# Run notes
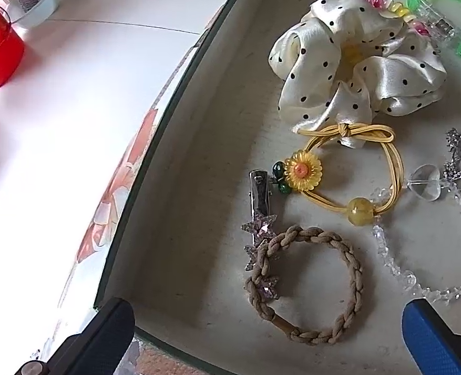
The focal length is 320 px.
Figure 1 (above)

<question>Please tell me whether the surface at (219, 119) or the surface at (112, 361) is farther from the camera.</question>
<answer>the surface at (219, 119)</answer>
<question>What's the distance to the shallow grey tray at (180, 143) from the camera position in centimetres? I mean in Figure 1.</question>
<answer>The shallow grey tray at (180, 143) sits about 16.3 cm away.</answer>
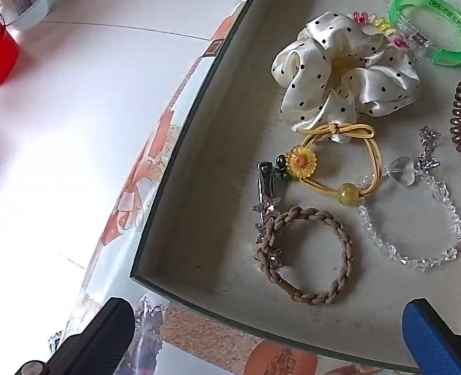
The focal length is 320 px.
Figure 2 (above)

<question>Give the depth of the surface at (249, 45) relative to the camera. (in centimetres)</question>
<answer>Somewhere near 22.0 cm.</answer>
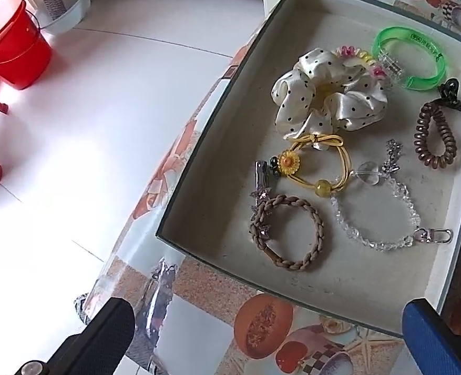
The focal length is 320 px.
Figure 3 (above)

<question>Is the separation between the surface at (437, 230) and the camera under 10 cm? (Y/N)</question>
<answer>N</answer>
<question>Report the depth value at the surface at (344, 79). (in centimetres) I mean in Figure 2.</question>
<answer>Looks like 17.9 cm.</answer>
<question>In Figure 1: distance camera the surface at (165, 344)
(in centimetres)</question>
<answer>It's 12.1 cm away.</answer>
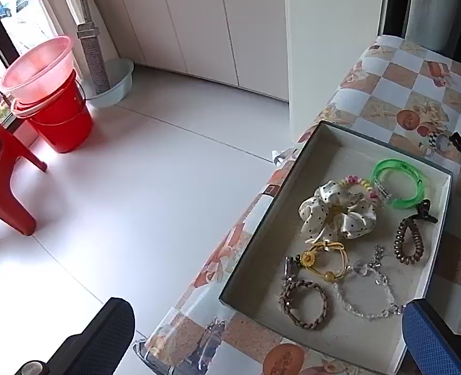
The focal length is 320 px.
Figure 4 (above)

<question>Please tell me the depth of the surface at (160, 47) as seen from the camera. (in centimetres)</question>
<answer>It's about 140.2 cm away.</answer>
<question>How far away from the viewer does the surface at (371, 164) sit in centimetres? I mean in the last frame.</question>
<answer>Maybe 43.6 cm.</answer>
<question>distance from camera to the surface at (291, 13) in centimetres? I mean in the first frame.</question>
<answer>18.6 cm from the camera.</answer>
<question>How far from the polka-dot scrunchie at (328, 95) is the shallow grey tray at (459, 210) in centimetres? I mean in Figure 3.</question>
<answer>Approximately 14.0 cm.</answer>
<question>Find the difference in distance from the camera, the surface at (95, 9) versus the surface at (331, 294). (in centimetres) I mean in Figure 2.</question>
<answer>The gap is 88.1 cm.</answer>
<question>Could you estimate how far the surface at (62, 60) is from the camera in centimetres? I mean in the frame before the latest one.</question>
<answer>About 119.2 cm from the camera.</answer>
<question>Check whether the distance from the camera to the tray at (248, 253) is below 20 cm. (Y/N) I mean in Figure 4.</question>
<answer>N</answer>
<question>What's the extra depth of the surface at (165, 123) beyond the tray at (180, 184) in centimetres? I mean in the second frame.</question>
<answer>My estimate is 3.6 cm.</answer>
